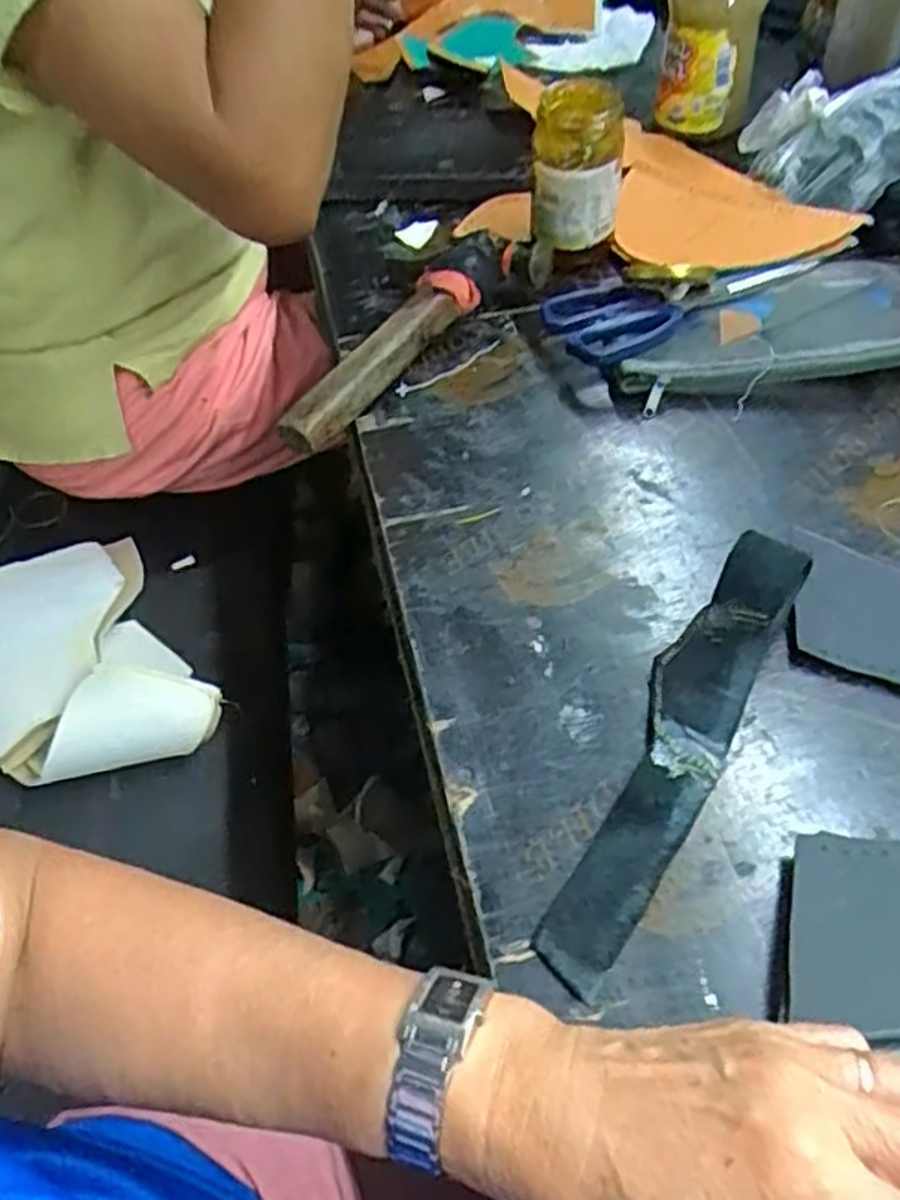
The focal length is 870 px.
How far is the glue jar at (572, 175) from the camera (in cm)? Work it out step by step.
Edges: (580, 77), (579, 252)
Real size ≈ 11.6 cm
Apparent size = √((580 - 579)² + (252 - 77)²) = 175 px
Depth = focal length · real size / apparent size = 870 · 11.6 / 175 = 57.7 cm
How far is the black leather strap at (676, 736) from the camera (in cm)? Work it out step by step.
Edges: (768, 535), (568, 989)
Real size ≈ 20.3 cm
Apparent size = √((768 - 568)² + (989 - 535)²) = 496 px
Depth = focal length · real size / apparent size = 870 · 20.3 / 496 = 35.6 cm
